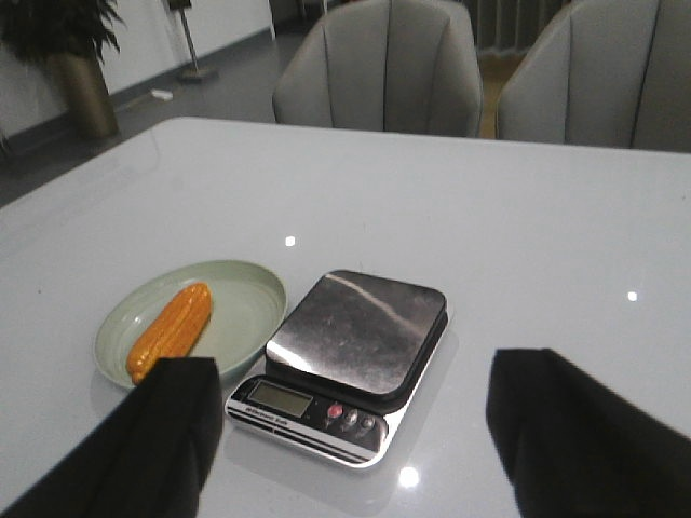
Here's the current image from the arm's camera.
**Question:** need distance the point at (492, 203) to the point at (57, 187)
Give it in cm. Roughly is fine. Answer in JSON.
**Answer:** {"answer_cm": 74}

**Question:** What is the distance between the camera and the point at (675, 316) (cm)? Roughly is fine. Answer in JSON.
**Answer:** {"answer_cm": 51}

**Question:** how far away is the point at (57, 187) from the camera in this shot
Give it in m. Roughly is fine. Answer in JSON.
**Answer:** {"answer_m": 0.94}

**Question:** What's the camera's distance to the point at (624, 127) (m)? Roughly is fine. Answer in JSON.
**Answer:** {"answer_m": 1.03}

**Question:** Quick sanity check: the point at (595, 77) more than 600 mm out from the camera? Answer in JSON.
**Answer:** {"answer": true}

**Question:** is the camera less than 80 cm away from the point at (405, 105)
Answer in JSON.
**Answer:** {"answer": false}

